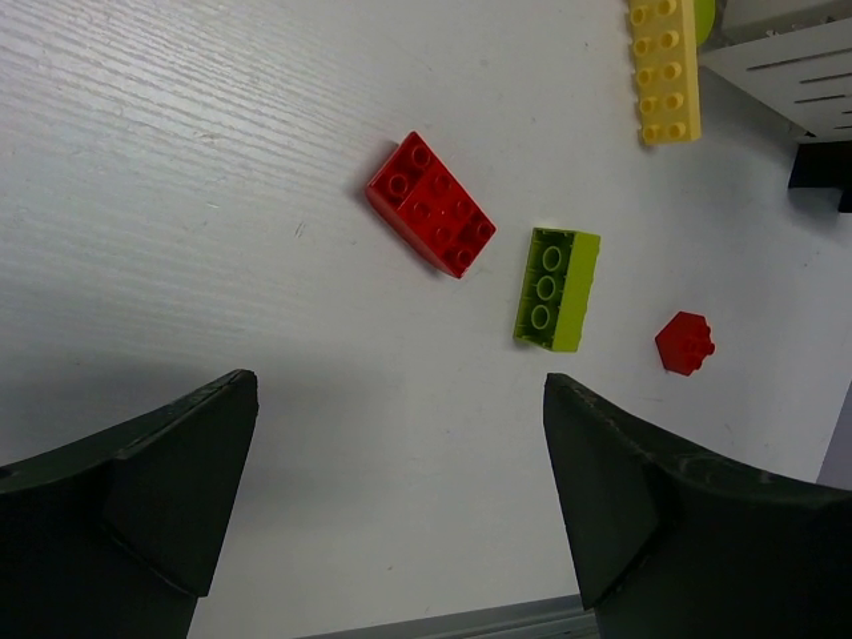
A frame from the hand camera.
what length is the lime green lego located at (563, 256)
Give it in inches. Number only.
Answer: 2.5
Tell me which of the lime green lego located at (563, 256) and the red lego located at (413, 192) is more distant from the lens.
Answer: lime green lego
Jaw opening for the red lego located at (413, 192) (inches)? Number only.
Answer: 1.4
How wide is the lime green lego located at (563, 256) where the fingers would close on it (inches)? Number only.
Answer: 1.4
